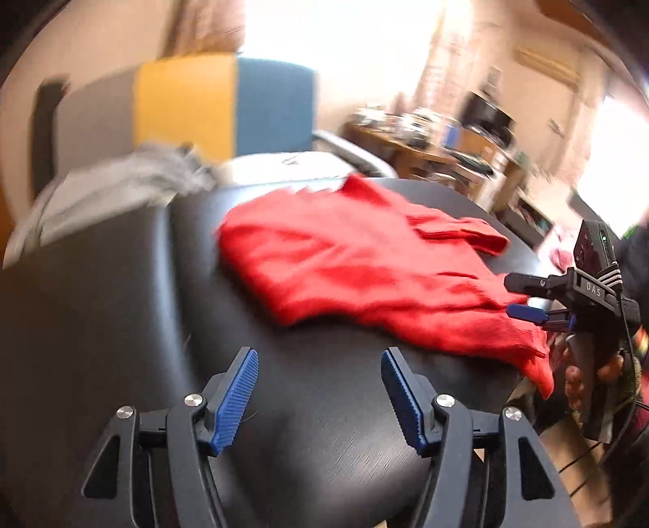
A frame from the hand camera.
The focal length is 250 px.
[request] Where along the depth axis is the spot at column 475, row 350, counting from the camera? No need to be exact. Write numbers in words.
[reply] two hundred twenty-eight millimetres
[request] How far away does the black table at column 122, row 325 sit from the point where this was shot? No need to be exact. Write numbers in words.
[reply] one hundred ninety-nine millimetres
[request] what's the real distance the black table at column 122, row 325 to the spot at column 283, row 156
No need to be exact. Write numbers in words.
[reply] seven hundred forty-six millimetres
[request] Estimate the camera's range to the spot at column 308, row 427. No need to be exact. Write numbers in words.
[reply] one hundred seventy-five millimetres
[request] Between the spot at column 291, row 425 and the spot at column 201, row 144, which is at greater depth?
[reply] the spot at column 201, row 144
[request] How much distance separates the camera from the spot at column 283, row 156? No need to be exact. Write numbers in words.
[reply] seven hundred seventy-one millimetres
